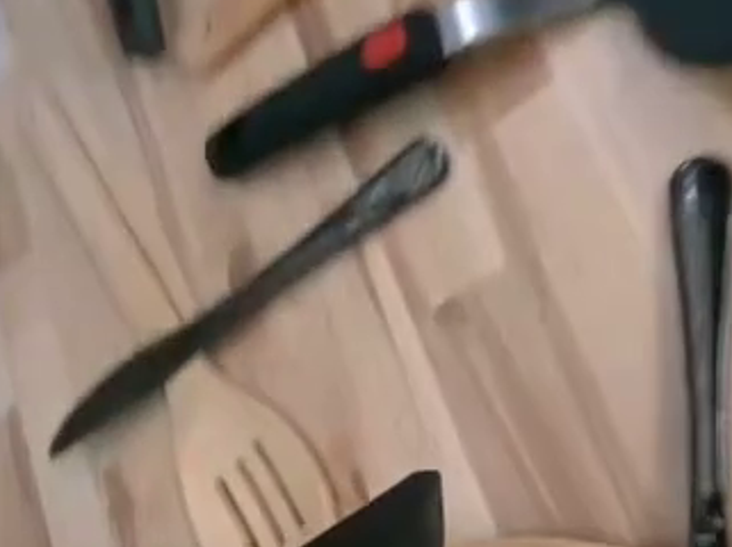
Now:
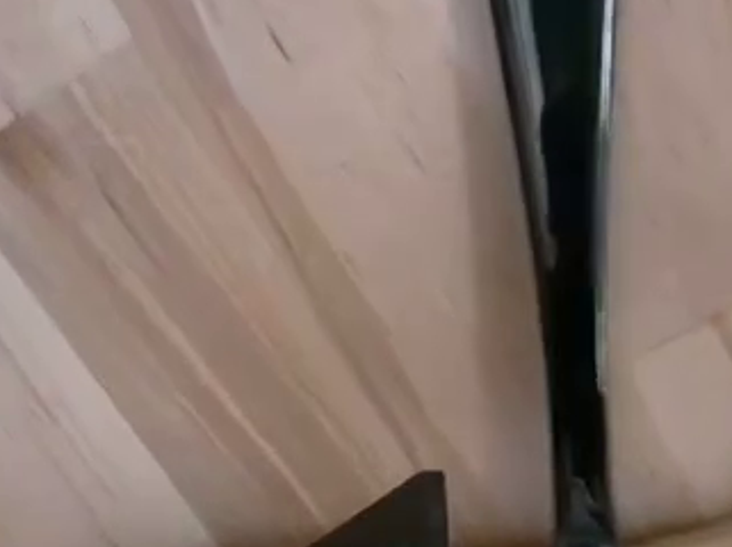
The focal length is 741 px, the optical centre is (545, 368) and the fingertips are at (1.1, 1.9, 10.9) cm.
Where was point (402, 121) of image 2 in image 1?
[629, 308]
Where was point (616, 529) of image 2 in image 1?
[727, 530]
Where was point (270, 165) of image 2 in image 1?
[562, 324]
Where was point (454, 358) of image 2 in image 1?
[644, 429]
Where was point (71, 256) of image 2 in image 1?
[459, 366]
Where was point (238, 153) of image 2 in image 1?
[547, 318]
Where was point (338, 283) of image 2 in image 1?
[588, 388]
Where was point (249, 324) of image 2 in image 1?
[541, 409]
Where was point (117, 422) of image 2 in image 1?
[461, 460]
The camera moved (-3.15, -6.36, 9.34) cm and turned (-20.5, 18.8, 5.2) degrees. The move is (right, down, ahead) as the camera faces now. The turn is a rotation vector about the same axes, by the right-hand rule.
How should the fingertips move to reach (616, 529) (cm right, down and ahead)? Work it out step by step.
Same point in image 1: (727, 530)
Lens distortion: small
Without the rotation = (727, 530) rotated by (20.5, -18.8, -5.2) degrees = (479, 253)
Disparity in y = 253 − 529 = -276 px
Pixels from centre = 253 − 368 = -115 px
Depth = (focal length × move down − pixels from centre × move ahead) ÷ disparity = (741 × (-6.36) − (-115) × 9.34) ÷ (-276) = (-4712.76 − (-1074.1)) ÷ (-276) = -3638.66 ÷ (-276) = 13.2 cm
Right of the camera = (x − centre x) × depth ÷ focal length = (616 − 545) × 13.2 ÷ 741 = 1.3 cm
Down from the camera = (y − centre y) × depth ÷ focal length = (529 − 368) × 13.2 ÷ 741 = 2.9 cm
Offset = (right, down, depth) − fingertips = (1.3, 2.9, 13.2) − (1.1, 1.9, 10.9) = (0.2, 1.0, 2.3) cm
Would closing now pinch that exact spot? no
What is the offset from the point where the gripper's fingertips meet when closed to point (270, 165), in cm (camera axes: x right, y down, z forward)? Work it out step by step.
Same point in image 1: (562, 324)
Lens distortion: small
Without the rotation = (562, 324) rotated by (20.5, -18.8, -5.2) degrees = (280, 38)
Disparity in y = 38 − 165 = -127 px
Pixels from centre = 38 − 368 = -330 px
Depth = (focal length × move down − pixels from centre × move ahead) ÷ disparity = (741 × (-6.36) − (-330) × 9.34) ÷ (-127) = (-4712.76 − (-3082.2)) ÷ (-127) = -1630.56 ÷ (-127) = 12.8 cm
Right of the camera = (x − centre x) × depth ÷ focal length = (270 − 545) × 12.8 ÷ 741 = -4.8 cm
Down from the camera = (y − centre y) × depth ÷ focal length = (165 − 368) × 12.8 ÷ 741 = -3.5 cm
Offset = (right, down, depth) − fingertips = (-4.8, -3.5, 12.8) − (1.1, 1.9, 10.9) = (-5.9, -5.4, 1.9) cm
Would closing now pinch that exact spot? no
